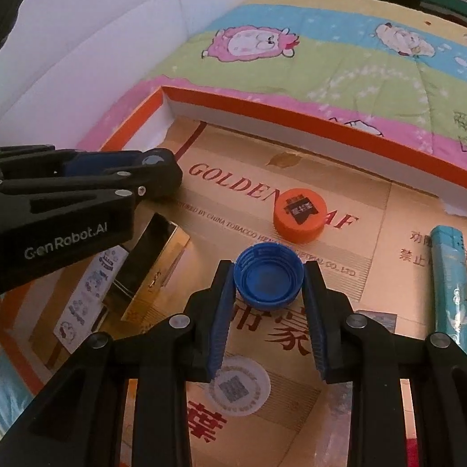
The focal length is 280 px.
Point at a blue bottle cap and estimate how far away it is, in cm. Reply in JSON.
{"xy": [267, 271], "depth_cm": 12.4}
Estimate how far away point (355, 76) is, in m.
0.243
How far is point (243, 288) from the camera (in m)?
0.116
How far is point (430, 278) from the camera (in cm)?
13.4
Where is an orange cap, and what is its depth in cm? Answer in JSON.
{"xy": [299, 208], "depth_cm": 15.0}
